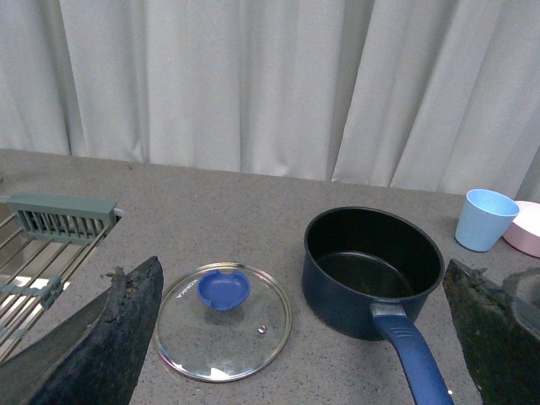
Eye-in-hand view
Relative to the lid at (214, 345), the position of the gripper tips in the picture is higher.
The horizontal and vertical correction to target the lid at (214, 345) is 7.3cm left and 26.2cm down.
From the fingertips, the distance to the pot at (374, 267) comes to 42.9cm.
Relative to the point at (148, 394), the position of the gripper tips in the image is higher.
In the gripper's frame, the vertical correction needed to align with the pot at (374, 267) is 26.0cm down.
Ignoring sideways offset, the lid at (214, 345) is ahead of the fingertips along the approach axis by 17.5cm.
